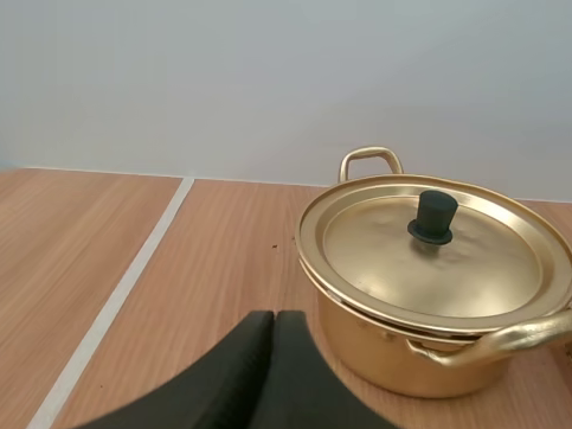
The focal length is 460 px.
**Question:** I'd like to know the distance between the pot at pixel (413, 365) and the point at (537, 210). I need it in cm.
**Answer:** roughly 30.4 centimeters

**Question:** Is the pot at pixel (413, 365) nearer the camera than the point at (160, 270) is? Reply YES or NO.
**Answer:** YES

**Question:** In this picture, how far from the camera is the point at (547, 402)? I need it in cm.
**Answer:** roughly 26.1 centimeters

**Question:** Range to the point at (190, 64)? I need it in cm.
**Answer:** roughly 44.5 centimeters

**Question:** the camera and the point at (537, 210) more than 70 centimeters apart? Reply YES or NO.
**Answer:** NO

